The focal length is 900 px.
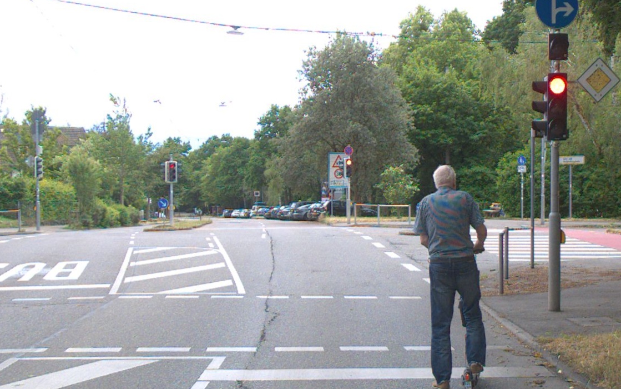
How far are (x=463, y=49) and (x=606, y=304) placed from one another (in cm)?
6730

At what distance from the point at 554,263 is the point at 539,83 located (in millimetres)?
24746

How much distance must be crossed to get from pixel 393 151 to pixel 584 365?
149ft

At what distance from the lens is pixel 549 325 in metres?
10.6

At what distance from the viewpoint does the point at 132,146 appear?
62078 mm

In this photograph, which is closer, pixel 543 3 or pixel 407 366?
pixel 407 366

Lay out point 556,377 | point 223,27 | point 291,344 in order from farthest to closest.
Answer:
point 223,27 > point 291,344 > point 556,377

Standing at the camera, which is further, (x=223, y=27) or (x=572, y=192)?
(x=572, y=192)

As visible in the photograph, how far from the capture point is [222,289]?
15379 mm

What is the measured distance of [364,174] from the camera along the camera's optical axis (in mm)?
52216

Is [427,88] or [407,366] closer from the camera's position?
[407,366]

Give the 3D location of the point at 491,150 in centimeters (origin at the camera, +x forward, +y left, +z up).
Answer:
(7200, -1471, 341)

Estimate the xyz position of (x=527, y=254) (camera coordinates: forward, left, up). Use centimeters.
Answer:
(2332, -574, -152)

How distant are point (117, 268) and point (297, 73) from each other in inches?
1424

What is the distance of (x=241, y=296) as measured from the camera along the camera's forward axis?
14.2m

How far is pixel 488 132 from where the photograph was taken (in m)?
60.2

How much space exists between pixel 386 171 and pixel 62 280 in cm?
3272

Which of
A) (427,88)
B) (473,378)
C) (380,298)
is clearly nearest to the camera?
(473,378)

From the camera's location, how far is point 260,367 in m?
8.50

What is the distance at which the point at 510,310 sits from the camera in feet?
40.5

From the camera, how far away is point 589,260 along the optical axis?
21218mm

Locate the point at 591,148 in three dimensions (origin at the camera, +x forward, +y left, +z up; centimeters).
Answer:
(4427, -1422, 225)

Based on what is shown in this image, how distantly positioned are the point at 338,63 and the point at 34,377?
146ft
